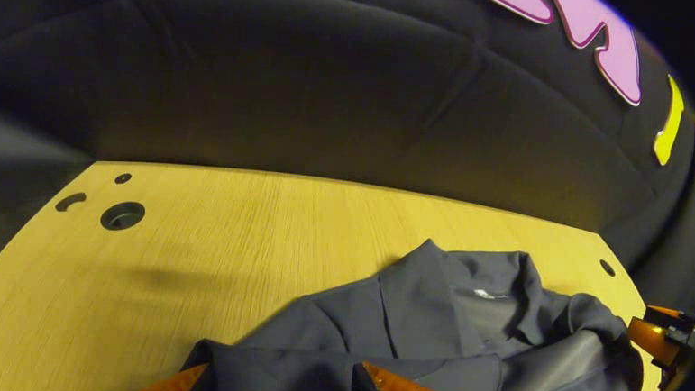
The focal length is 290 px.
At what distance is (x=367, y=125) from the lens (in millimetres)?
314

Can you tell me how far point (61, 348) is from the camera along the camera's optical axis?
0.104 metres

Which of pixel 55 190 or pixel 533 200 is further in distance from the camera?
pixel 533 200

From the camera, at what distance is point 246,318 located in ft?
0.629

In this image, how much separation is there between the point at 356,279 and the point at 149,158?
0.326 m

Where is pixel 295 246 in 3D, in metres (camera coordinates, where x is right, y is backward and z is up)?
(-0.051, -0.276, -0.057)

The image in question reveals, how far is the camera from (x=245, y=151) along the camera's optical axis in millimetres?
335

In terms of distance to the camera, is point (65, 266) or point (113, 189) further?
point (113, 189)

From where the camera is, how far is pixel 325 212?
33.6 cm

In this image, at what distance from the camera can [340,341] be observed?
187 mm

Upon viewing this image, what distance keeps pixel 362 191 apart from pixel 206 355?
299 mm

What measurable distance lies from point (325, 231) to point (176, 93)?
23.8cm

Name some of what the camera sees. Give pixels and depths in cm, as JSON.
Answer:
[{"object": "wooden table", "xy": [92, 308], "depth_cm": 14.9}, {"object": "grey collared garment", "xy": [434, 336], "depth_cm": 21.2}]

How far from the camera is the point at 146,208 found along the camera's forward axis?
0.889 ft

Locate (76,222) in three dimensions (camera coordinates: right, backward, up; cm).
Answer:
(-30.9, -22.3, -1.9)

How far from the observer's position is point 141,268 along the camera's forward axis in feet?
0.661

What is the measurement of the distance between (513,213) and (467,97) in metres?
0.271

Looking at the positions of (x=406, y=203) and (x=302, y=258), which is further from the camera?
(x=406, y=203)
